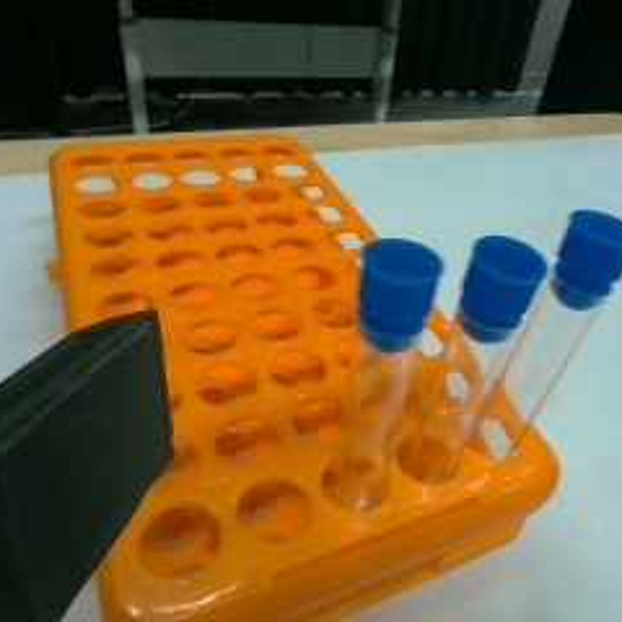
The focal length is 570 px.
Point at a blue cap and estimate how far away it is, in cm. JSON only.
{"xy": [400, 268], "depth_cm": 11.2}
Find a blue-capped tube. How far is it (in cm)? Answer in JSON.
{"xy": [506, 268], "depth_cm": 11.7}
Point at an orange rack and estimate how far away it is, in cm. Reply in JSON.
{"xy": [213, 234], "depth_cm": 23.2}
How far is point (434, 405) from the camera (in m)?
0.145
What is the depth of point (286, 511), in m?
0.147
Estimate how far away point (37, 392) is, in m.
0.062
